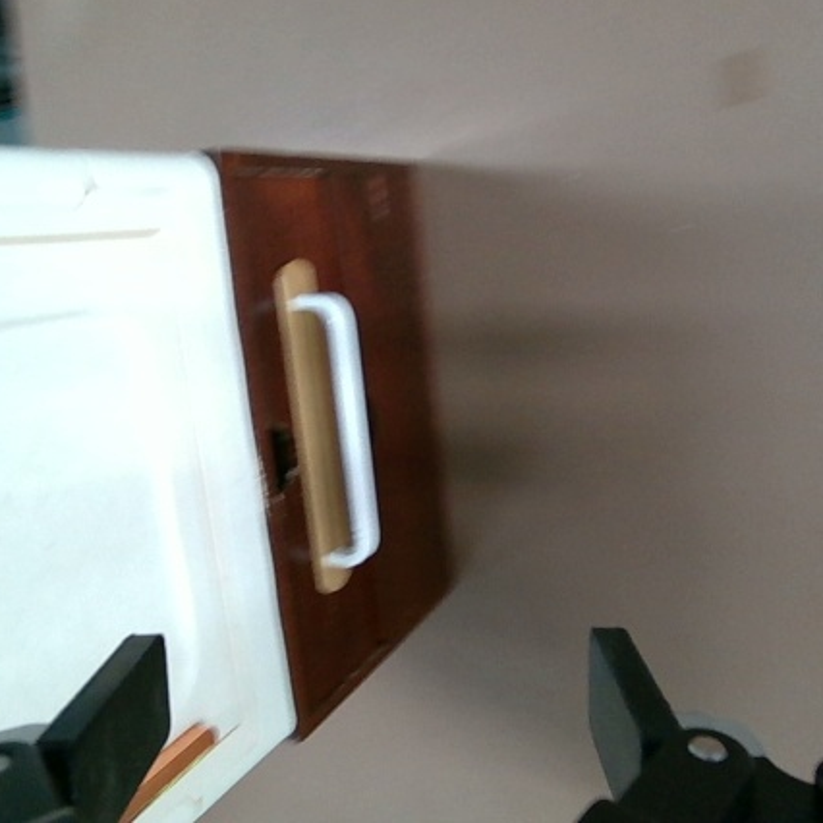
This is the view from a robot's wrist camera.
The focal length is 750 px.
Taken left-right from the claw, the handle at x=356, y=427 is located 0.03 meters left.
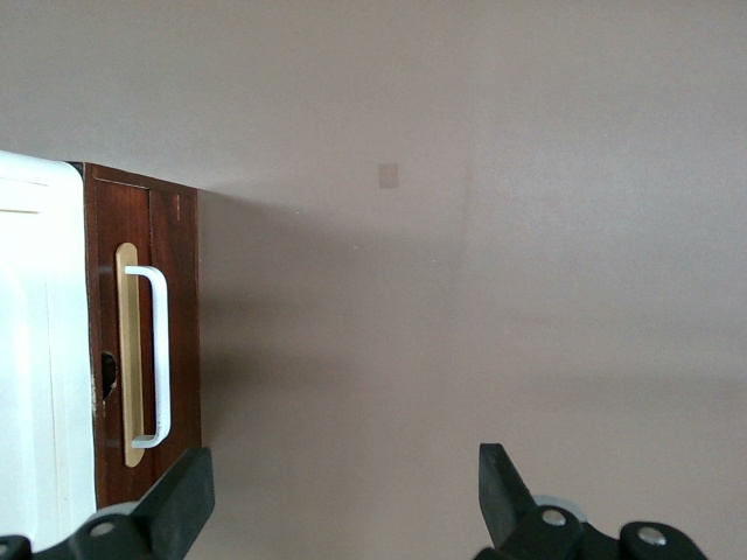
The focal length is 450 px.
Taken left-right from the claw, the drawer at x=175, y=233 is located 0.21 meters left.
